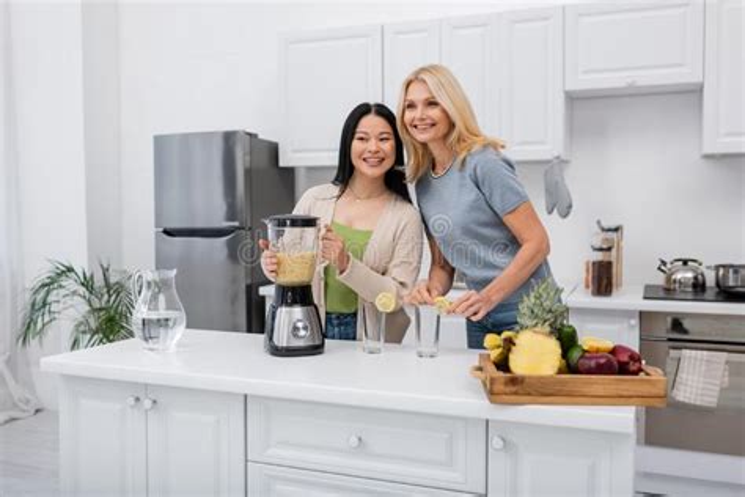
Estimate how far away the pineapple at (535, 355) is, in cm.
139.2
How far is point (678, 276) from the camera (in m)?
3.229
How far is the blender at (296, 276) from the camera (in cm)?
179.5
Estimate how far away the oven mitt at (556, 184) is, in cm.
350.6
